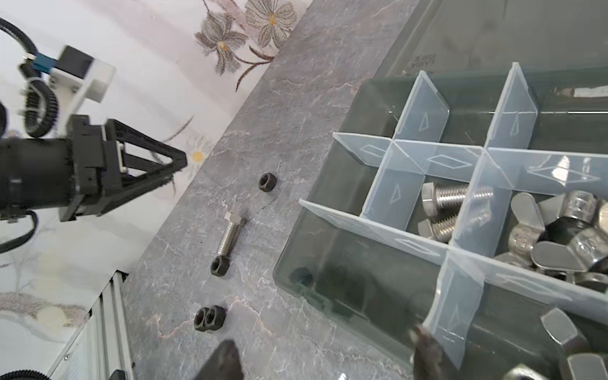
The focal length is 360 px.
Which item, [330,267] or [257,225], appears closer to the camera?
[330,267]

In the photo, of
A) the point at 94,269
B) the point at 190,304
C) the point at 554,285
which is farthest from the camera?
the point at 94,269

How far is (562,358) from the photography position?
0.596 feet

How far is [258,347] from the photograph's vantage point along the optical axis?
360 millimetres

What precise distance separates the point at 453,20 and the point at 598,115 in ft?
0.58

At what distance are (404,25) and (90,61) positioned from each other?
0.35m

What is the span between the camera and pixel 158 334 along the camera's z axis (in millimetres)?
498

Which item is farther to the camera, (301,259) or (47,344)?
(47,344)

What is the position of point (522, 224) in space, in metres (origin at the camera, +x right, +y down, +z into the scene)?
(0.137, 0.020, 0.219)

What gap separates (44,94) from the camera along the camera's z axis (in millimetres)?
322

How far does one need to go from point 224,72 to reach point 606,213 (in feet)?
2.01

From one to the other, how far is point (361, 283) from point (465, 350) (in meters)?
0.10

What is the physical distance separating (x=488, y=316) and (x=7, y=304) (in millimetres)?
716

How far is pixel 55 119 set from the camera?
32.8 cm

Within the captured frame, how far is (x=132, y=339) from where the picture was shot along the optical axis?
539 millimetres

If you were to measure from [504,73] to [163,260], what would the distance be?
0.53 m

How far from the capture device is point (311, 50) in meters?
0.57

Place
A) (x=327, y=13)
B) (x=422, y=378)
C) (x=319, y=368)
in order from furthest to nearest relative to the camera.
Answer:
1. (x=327, y=13)
2. (x=319, y=368)
3. (x=422, y=378)

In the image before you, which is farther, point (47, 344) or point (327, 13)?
point (47, 344)

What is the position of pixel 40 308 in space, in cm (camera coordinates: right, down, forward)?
(-43.9, 18.1, 64.9)

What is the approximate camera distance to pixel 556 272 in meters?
0.20

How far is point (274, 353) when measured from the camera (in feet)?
1.13

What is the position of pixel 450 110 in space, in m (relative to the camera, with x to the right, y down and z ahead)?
(0.131, -0.067, 0.309)
